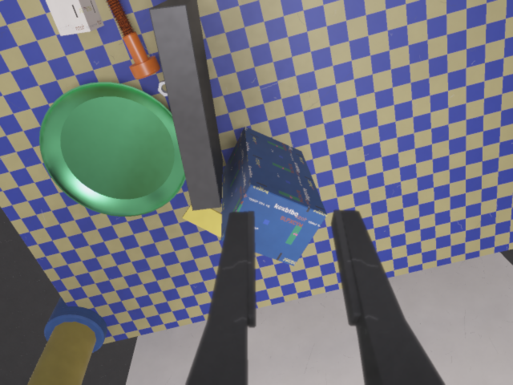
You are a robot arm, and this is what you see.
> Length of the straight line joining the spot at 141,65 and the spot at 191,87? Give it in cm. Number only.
10.4
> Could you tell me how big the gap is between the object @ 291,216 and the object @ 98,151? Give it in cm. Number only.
4.4
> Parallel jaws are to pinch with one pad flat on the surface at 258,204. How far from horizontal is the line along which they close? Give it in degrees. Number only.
90
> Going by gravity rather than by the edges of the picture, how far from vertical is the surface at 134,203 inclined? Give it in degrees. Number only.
63
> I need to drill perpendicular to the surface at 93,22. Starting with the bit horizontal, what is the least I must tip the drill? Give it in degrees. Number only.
0
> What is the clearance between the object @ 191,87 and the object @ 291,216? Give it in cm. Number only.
0.5
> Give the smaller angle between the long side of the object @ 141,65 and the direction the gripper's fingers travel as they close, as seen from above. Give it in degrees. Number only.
71
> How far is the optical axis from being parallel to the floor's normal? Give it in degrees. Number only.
29
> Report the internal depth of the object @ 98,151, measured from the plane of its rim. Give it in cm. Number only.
1.2
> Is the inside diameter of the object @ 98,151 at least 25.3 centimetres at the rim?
No
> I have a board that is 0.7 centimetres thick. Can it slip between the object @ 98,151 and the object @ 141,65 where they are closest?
Yes
